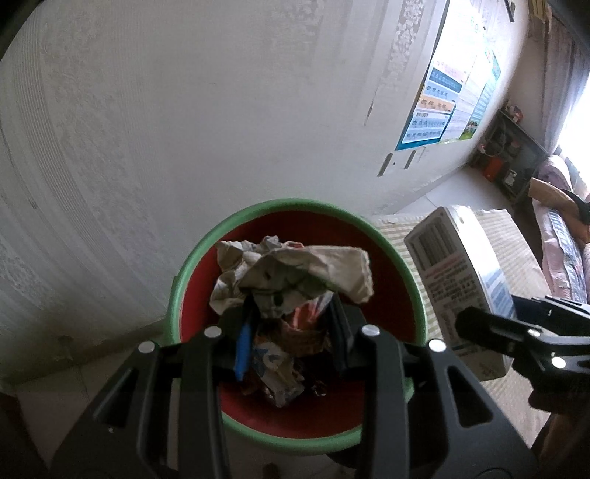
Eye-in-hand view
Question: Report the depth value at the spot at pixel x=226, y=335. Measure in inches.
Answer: About 2.9in from the camera.

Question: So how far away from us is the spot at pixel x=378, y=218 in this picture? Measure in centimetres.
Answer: Approximately 30.6cm.

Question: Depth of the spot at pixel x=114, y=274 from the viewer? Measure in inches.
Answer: About 12.2in.

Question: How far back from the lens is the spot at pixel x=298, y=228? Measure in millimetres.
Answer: Roughly 265mm from the viewpoint.

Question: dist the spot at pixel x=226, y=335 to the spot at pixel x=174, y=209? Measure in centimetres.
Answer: roughly 29.5cm

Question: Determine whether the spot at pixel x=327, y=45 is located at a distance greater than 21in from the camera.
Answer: No.

